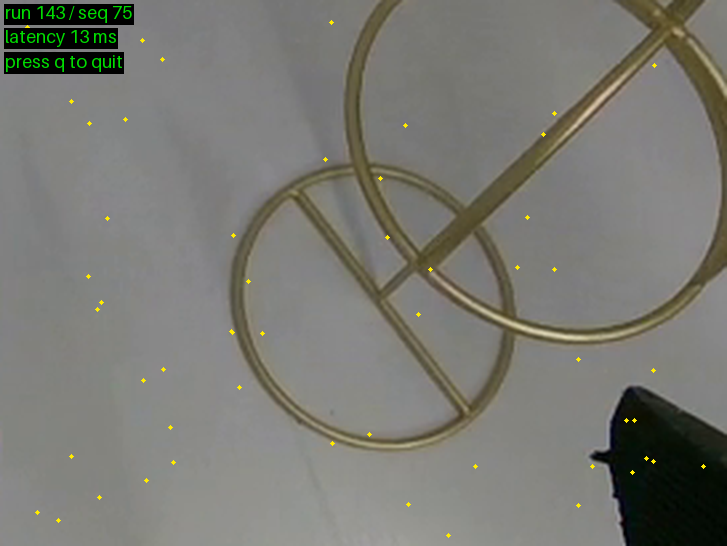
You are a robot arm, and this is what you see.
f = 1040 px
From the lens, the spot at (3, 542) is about 416 mm away.
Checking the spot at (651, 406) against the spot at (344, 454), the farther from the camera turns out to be the spot at (344, 454).
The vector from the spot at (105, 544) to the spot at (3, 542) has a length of 41 mm.
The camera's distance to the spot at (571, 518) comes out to 505 mm.
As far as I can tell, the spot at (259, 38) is 535 mm from the camera.
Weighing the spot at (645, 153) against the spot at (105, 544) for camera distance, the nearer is the spot at (105, 544).
